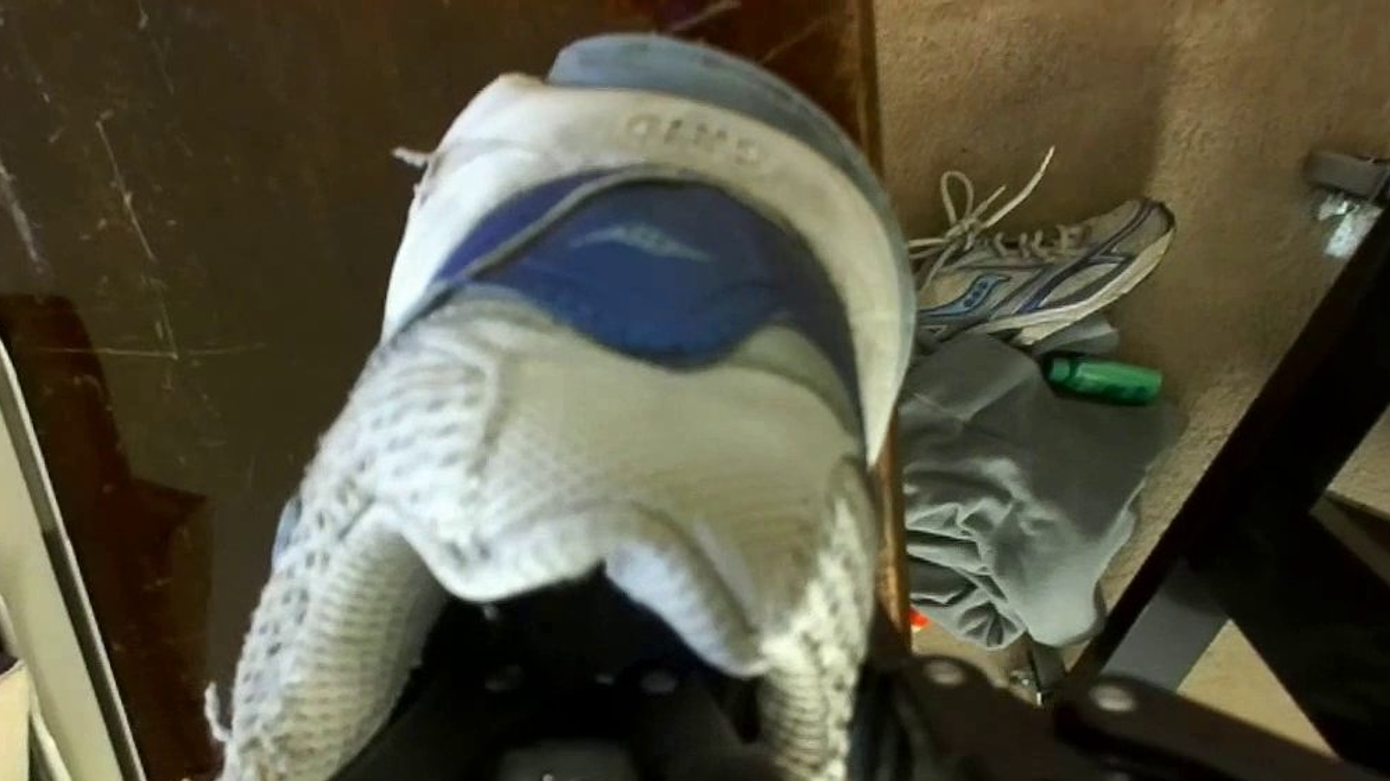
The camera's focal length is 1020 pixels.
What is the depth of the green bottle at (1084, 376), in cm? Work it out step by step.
Actual size ≈ 11.0 cm
Endpoints: (1044, 368), (1159, 391)
Size in pixels = √((1159 - 1044)² + (391 - 368)²) = 117 px
Distance from the camera = focal length × actual size / size in pixels = 1020 × 11.0 / 117 = 95.9 cm
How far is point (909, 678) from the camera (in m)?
0.128
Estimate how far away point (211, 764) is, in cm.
26.5
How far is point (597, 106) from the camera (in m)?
0.138
